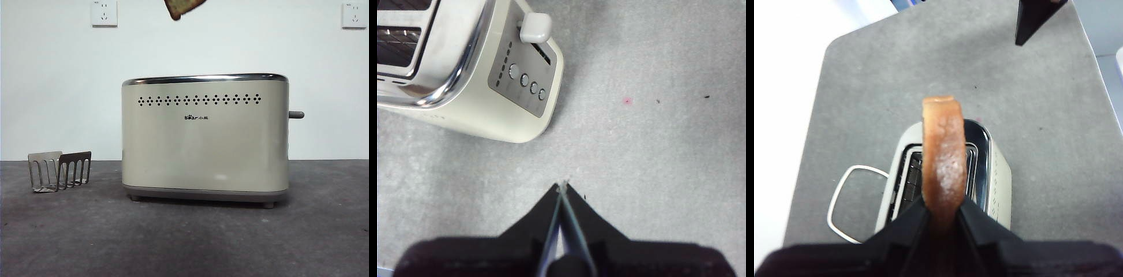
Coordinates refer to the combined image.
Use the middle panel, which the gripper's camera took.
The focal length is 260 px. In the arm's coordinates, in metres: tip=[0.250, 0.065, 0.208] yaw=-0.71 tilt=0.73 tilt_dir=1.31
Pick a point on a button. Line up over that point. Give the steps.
Button: at (513, 71)
Where the gripper would land: (624, 201)
Gap right in the image ≈ -0.078 m
Gap up in the image ≈ 0.117 m
Image right, in the arm's axes = (cos(yaw), sin(yaw)) = (cos(-0.71), sin(-0.71)) = (0.758, -0.652)
Image up, in the arm's axes = (-sin(yaw), cos(yaw)) = (0.652, 0.758)
Move = gap right * image right + gap up * image up = -0.078 * (0.758, -0.652) + 0.117 * (0.652, 0.758) = (0.017, 0.140) m
New position = tip + move = (0.250, 0.065) + (0.017, 0.140) = (0.267, 0.205) m
Distance to move = sqrt(0.017^2 + 0.140^2) = 0.141 m
Already lined up (within 0.02 m)? 0.141 >= 0.02, so no
